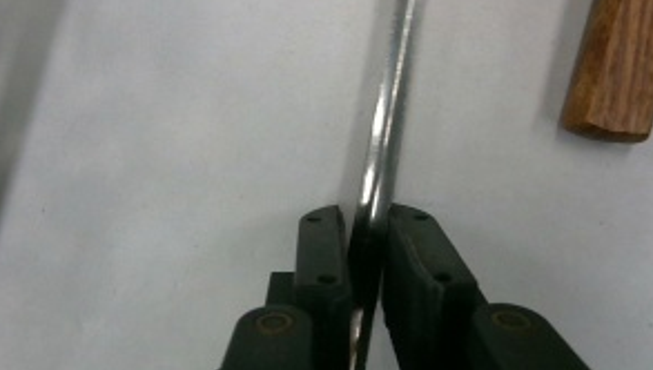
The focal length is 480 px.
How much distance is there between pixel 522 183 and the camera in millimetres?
107

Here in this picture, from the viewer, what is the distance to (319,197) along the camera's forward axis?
4.21 inches

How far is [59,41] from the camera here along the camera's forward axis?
10.4 centimetres

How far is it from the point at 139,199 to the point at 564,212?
0.311 ft

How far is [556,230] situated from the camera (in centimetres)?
10.8

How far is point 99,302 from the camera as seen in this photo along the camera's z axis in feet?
0.36

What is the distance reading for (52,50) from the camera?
0.10 meters

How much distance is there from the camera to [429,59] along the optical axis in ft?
0.34

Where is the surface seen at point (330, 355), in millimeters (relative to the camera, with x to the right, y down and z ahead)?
(1, 25, 69)

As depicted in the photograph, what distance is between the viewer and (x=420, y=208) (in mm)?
106

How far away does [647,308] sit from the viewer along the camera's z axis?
0.359 feet

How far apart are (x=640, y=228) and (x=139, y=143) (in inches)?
4.45

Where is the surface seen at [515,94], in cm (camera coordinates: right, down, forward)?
(4.1, -1.9, 10.5)

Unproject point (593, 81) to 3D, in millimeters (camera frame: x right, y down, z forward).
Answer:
(53, -20, 96)

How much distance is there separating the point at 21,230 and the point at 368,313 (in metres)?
0.08

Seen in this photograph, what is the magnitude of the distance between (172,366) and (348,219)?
0.180ft

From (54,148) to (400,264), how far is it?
79 millimetres
